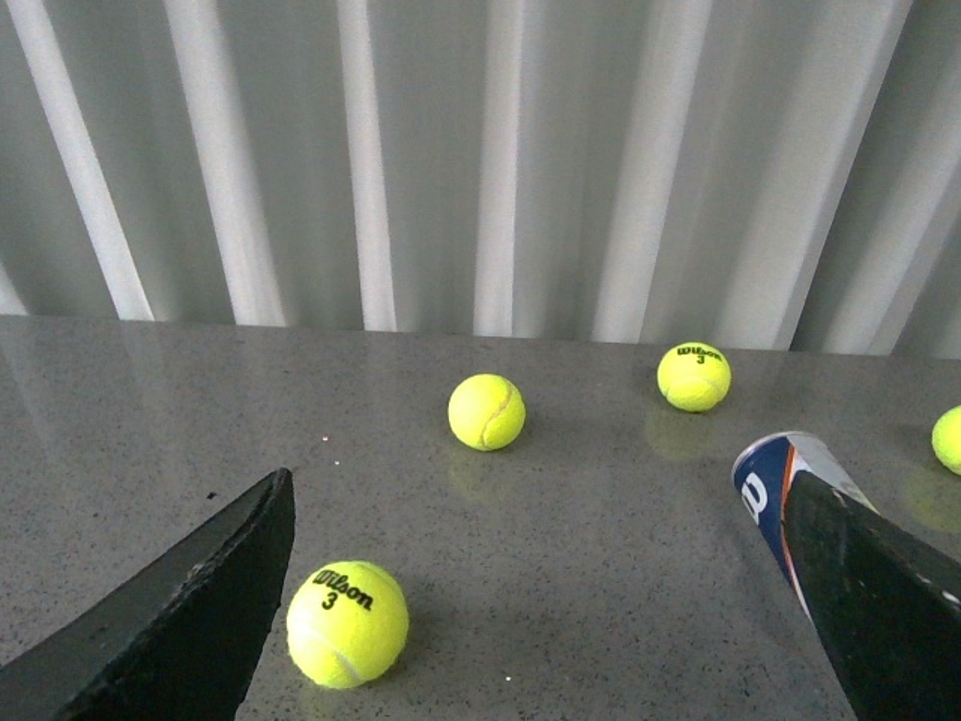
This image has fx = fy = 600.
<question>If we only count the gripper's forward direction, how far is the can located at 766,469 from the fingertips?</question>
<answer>Estimated 23.0 cm.</answer>
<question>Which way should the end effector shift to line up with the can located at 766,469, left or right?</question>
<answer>I'd say right.</answer>
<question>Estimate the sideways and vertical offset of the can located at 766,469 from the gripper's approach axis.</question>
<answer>Move 18.1 cm right and 18.5 cm down.</answer>
